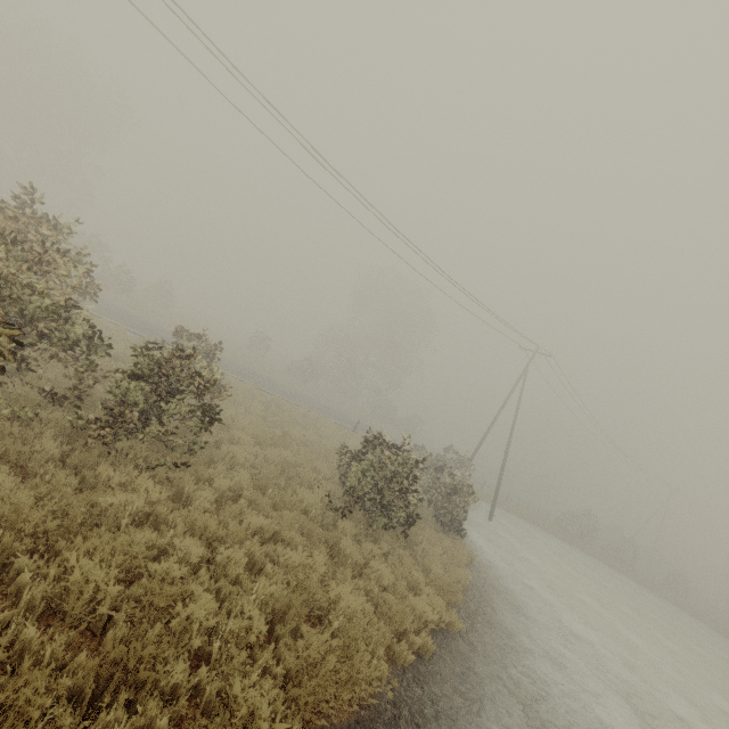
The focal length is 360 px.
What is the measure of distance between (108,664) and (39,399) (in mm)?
5390

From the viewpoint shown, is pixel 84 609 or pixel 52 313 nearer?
pixel 84 609

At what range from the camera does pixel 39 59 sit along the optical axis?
113ft

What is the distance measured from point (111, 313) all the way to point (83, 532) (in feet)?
60.0

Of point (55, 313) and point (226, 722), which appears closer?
point (226, 722)

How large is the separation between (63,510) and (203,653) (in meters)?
2.66

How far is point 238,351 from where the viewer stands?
112 ft

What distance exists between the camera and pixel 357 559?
7773mm

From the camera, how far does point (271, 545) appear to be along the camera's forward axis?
23.1 ft

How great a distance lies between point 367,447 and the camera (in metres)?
9.76

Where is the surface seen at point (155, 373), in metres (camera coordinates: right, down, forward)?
(-3.98, 0.16, 6.95)

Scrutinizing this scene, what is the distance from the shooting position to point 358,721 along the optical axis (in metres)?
4.64

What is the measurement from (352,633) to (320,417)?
17.7 metres

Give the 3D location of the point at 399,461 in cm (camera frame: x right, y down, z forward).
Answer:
(97, 272, 1020)

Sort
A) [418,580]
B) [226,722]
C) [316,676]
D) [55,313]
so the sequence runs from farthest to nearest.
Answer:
[418,580] > [55,313] > [316,676] > [226,722]

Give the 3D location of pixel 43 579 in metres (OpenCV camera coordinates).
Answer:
(-3.52, 2.35, 4.00)

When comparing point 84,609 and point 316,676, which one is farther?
point 316,676

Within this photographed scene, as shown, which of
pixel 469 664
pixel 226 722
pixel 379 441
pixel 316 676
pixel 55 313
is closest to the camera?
pixel 226 722
